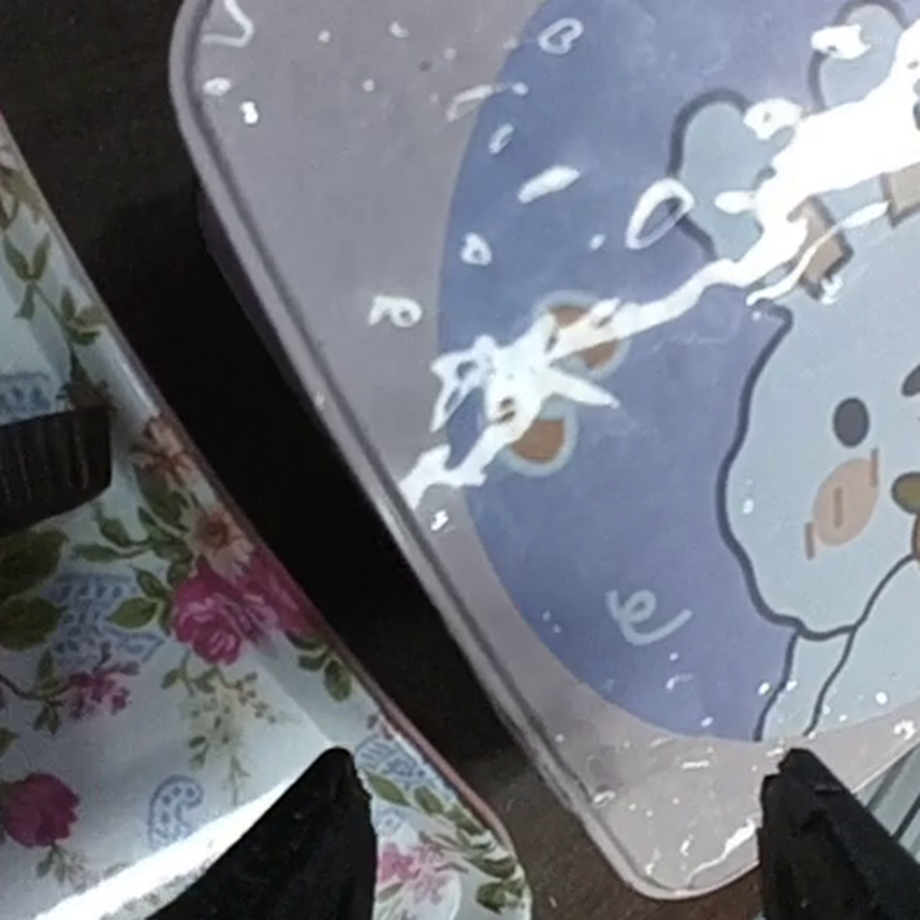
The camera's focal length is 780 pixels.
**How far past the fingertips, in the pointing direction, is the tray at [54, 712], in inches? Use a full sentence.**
For the fingertips to be even with the tray at [54, 712], the arm must advance 0.5 inches.

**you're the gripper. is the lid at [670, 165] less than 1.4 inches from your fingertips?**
no

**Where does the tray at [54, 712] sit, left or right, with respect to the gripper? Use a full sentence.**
Compared with the jaws, the tray at [54, 712] is off to the left.

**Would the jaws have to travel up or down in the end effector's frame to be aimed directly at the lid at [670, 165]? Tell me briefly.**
The gripper should go up.

